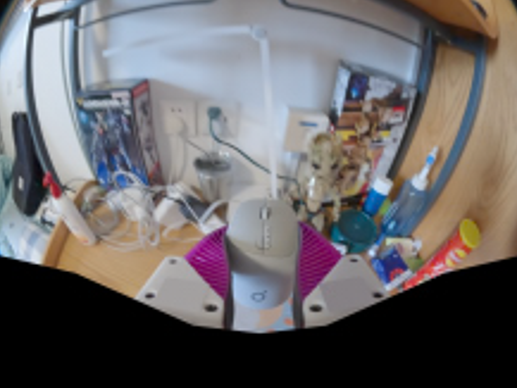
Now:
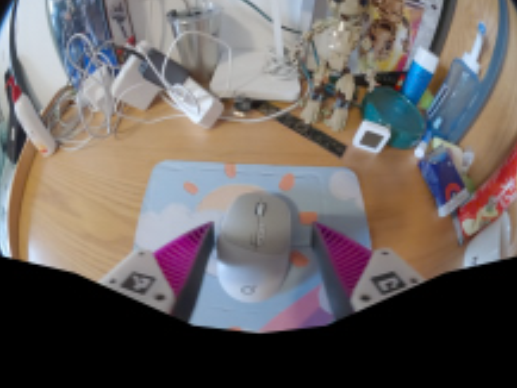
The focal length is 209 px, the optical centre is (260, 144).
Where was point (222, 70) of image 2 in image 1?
[234, 205]
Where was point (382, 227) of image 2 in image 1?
hidden
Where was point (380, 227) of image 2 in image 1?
hidden
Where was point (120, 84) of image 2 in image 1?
[164, 215]
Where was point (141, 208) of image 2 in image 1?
hidden
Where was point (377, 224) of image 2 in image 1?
hidden
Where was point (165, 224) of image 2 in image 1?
hidden
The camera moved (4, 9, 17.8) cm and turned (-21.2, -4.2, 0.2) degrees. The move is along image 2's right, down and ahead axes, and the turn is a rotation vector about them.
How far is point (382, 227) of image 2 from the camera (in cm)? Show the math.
Match in image 1: hidden, so can't triangulate
Depth ≈ 21.3 cm
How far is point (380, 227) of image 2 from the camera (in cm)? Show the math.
Match in image 1: hidden, so can't triangulate
Depth ≈ 21.4 cm
